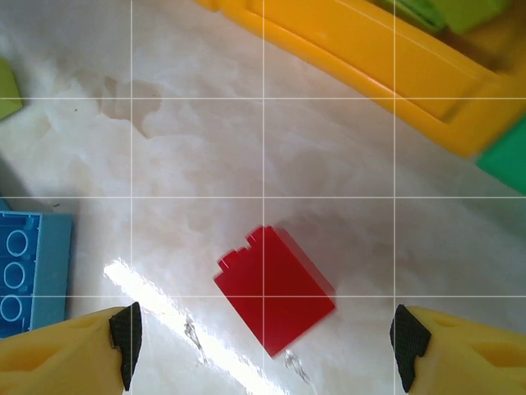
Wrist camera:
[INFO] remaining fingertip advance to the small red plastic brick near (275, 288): 1.1 inches
